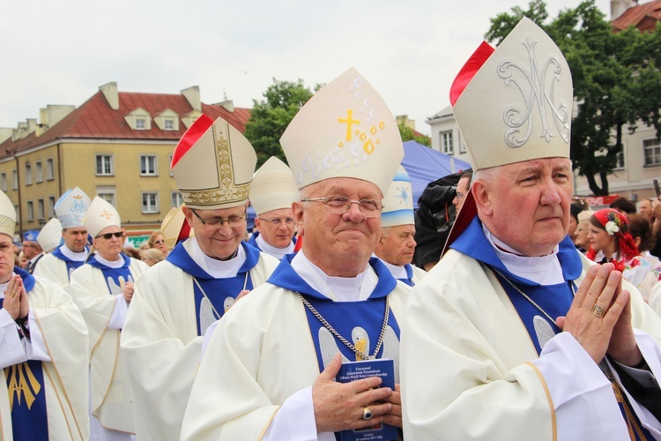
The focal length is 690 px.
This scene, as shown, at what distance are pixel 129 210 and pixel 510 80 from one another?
160 ft

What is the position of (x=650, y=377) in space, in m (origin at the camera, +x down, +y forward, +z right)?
(0.57, 2.48, 1.16)

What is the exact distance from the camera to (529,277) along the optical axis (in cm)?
275

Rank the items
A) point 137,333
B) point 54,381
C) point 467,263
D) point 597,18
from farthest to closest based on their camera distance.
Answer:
point 597,18
point 54,381
point 137,333
point 467,263

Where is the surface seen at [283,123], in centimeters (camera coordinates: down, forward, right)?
(-534, 3797, -261)

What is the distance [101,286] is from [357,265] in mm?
6117

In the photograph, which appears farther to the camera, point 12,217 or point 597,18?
point 597,18

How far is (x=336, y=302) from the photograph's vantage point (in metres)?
3.24

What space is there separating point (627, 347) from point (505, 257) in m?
0.54

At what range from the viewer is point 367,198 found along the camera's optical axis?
3.27 meters

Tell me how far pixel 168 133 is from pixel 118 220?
43.1 meters

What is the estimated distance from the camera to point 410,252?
5.56 m

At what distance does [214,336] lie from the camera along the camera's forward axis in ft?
10.2

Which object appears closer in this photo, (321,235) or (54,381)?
(321,235)

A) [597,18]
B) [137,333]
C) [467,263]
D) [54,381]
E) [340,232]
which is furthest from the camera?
[597,18]

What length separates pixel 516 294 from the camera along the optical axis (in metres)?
2.70

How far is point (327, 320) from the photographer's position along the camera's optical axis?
319cm

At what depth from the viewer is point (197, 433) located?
9.27ft

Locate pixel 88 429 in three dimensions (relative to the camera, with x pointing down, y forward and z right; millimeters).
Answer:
(1760, 5773, -2034)

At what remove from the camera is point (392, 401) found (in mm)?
2836

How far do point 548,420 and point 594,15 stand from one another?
3553cm

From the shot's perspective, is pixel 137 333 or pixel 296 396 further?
pixel 137 333

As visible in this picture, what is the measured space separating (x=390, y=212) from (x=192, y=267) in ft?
5.49
